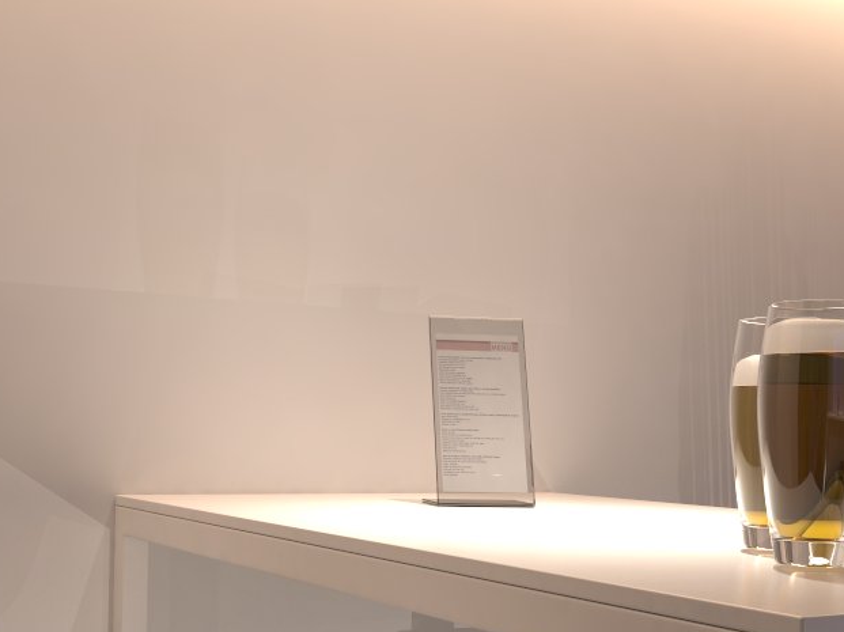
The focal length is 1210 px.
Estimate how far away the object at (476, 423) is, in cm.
211.1
